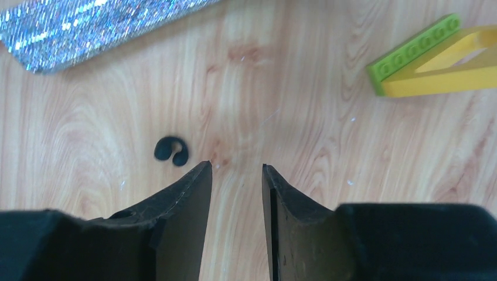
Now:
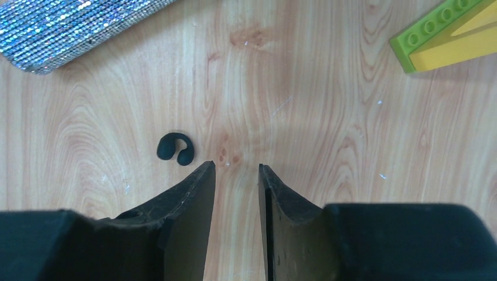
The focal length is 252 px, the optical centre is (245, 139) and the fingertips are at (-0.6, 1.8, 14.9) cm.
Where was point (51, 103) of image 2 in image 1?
[52, 101]
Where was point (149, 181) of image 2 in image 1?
[144, 179]
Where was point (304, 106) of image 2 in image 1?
[289, 119]
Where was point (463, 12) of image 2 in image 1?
[426, 49]
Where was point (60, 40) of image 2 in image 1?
[72, 47]
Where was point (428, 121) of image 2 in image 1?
[391, 138]
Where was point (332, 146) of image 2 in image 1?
[310, 155]
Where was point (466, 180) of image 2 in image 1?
[415, 188]
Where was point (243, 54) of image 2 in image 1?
[239, 68]
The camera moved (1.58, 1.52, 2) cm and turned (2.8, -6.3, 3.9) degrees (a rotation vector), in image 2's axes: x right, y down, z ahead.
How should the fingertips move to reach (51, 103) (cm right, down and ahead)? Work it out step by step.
Match in image 1: (52, 101)
Lens distortion: small
Without the rotation = (52, 101) rotated by (-2.8, 6.3, -3.9) degrees = (92, 127)
Shift in x = 92 - 51 = 41 px
Pixels from centre = 92 - 245 = -153 px
Depth = (focal length * move right - pixels from centre * move ahead) / shift = (252 * 1.58 - (-153) * 2) / 41 = (398.16 - (-306)) / 41 = 704.16 / 41 = 17.2 cm
Right of the camera ~ -13.4 cm
Down from the camera ~ -2.4 cm
Offset = (right, down, depth) - fingertips = (-13.4, -2.4, 17.2) - (-0.6, 1.8, 14.9) = (-12.8, -4.2, 2.3) cm
Is that point where the fingertips would close? no
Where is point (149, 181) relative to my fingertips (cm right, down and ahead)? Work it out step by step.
Match in image 1: (144, 179)
Lens distortion: small
Without the rotation = (144, 179) rotated by (-2.8, 6.3, -3.9) degrees = (177, 196)
Shift in x = 177 - 149 = 28 px
Pixels from centre = 177 - 245 = -68 px
Depth = (focal length * move right - pixels from centre * move ahead) / shift = (252 * 1.58 - (-68) * 2) / 28 = (398.16 - (-136)) / 28 = 534.16 / 28 = 19.1 cm
Right of the camera ~ -7.4 cm
Down from the camera ~ 3.3 cm
Offset = (right, down, depth) - fingertips = (-7.4, 3.3, 19.1) - (-0.6, 1.8, 14.9) = (-6.8, 1.5, 4.2) cm
Is that point where the fingertips would close? no
